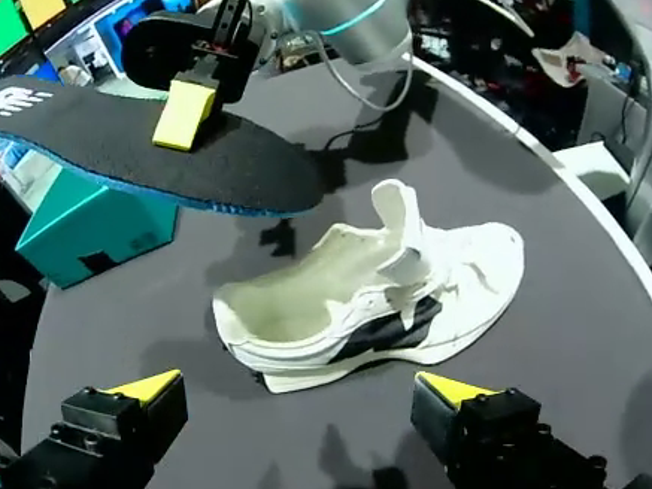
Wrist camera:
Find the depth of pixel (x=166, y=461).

About 24.8 centimetres.

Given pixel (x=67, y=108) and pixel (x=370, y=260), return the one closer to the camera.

Pixel (x=67, y=108).

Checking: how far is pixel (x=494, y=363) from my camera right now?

About 25.5 centimetres.

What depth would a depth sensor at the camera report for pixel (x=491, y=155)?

About 44.1 centimetres.

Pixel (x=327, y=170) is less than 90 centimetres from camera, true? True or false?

True.

